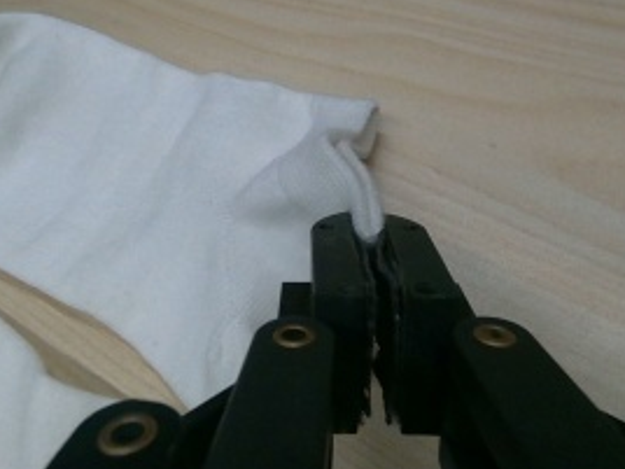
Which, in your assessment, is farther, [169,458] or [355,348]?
[355,348]

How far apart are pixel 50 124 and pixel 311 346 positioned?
0.458 feet

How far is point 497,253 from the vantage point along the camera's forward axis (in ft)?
0.400

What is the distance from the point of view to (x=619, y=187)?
0.403 ft

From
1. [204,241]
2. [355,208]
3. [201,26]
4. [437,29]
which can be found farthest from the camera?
[201,26]

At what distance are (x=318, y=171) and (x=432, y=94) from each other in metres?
0.053

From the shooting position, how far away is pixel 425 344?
0.074m

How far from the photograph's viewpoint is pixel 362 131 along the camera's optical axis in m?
0.132

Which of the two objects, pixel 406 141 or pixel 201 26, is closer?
pixel 406 141

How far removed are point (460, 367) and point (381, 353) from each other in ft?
0.058

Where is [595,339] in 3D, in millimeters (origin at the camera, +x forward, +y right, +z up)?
(110, 62, -23)

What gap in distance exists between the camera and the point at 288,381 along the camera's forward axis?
0.061 m

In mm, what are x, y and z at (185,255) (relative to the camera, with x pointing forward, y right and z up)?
(121, -30, -5)

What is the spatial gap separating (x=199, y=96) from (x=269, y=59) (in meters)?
0.026

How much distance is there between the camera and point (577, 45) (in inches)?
5.61

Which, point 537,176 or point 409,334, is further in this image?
point 537,176

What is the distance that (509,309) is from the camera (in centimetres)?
11.6

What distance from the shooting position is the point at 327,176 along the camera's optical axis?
0.111m

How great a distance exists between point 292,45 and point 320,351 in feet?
0.408

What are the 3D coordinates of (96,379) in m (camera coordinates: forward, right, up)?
(0.129, -0.054, -0.036)

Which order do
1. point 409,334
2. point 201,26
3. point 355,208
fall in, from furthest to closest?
point 201,26 → point 355,208 → point 409,334

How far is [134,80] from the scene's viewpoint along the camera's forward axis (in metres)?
0.165

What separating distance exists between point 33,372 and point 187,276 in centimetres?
5.1
